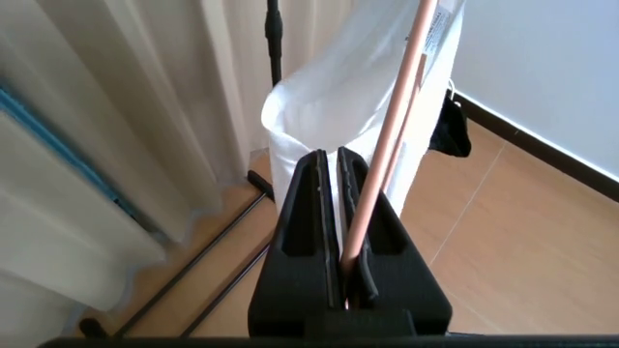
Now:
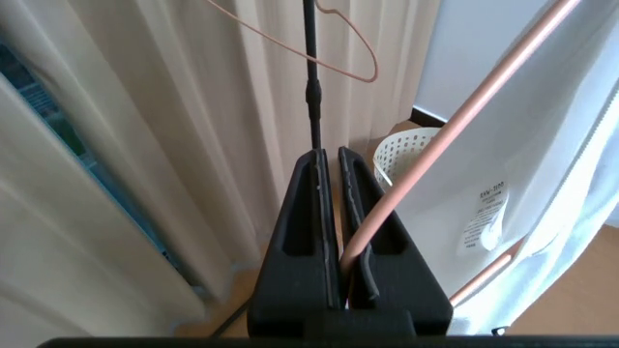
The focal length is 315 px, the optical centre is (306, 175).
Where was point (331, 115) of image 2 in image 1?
[293, 54]
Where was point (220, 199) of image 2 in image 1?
[174, 144]
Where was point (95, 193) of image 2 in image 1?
[22, 138]
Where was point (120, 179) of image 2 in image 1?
[53, 121]
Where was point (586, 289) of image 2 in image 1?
[519, 227]
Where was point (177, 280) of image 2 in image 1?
[133, 228]
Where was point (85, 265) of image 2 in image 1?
[24, 216]
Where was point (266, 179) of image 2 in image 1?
[224, 122]
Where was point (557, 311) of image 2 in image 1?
[493, 246]
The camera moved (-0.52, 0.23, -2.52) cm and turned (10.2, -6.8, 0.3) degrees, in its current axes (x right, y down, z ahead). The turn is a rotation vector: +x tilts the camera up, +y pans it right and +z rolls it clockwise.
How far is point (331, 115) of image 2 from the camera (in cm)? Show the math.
In image 1: (293, 54)
Lens distortion: small
Without the rotation = (293, 54) rotated by (-10.2, 6.8, -0.3) degrees = (330, 115)
Disparity in x = 330 − 331 = -1 px, too small to triangulate
Depth by eye ≈ 120.7 cm
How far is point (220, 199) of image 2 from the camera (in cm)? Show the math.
In image 1: (174, 144)
Lens distortion: small
Without the rotation = (174, 144) rotated by (-10.2, 6.8, -0.3) degrees = (216, 201)
Disparity in x = 216 − 220 = -4 px, too small to triangulate
Depth by eye ≈ 104.6 cm
